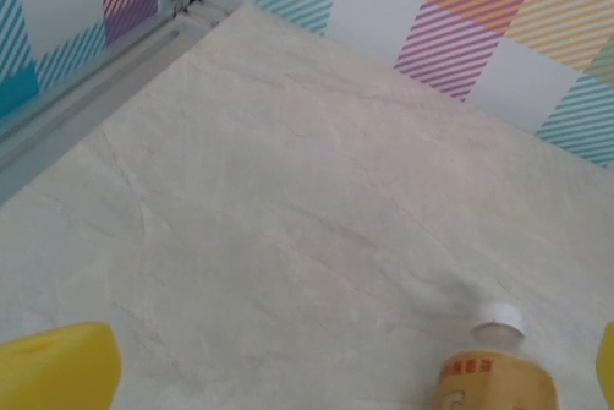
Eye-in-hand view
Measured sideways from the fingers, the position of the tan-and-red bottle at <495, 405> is 0.070 metres right.
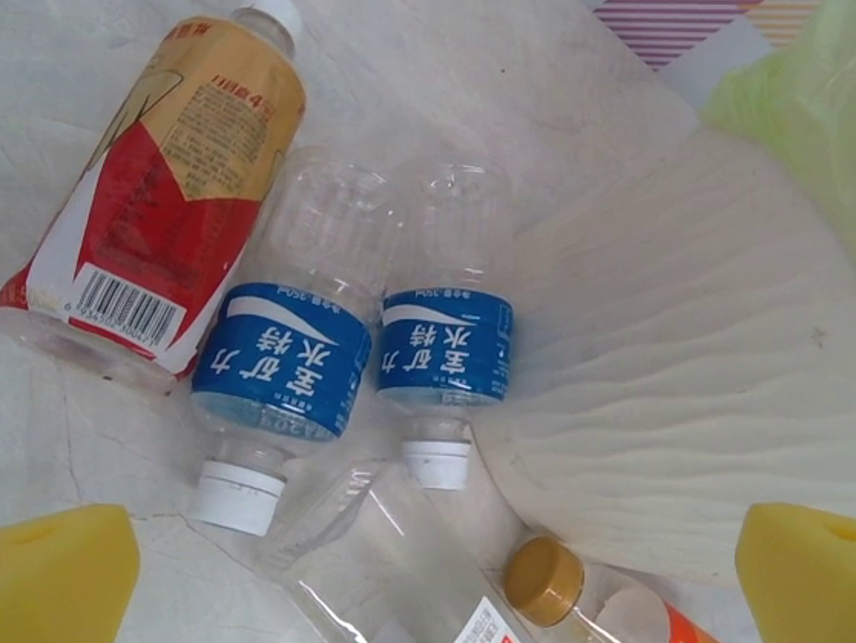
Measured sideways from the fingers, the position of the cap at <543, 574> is 0.055 metres right.
